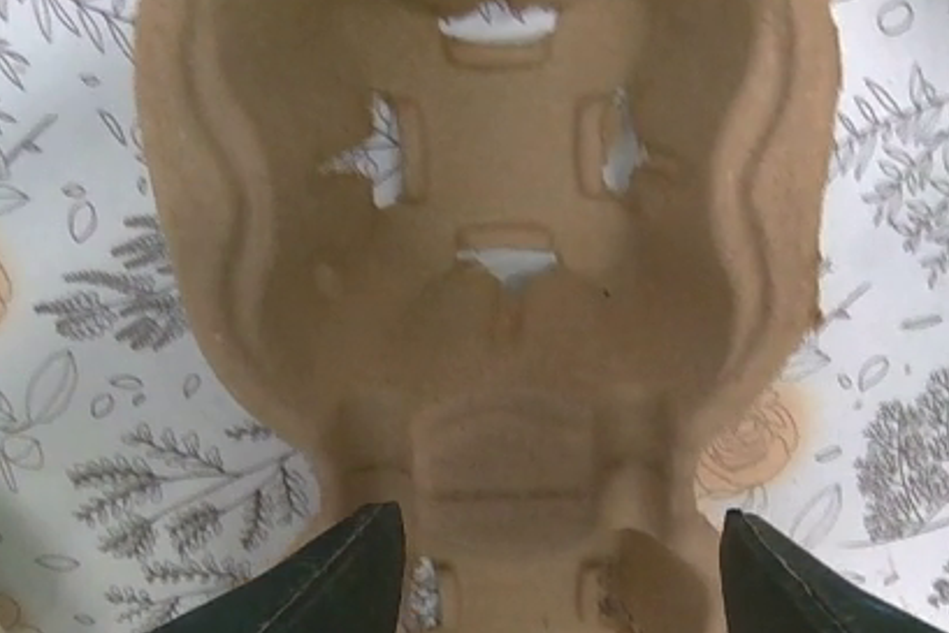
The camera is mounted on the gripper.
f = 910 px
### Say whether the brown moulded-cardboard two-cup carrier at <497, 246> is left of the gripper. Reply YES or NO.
YES

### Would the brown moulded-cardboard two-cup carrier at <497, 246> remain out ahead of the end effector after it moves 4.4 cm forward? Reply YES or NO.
YES

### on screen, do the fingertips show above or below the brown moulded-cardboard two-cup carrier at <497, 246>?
below

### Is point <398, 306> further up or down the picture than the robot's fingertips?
up

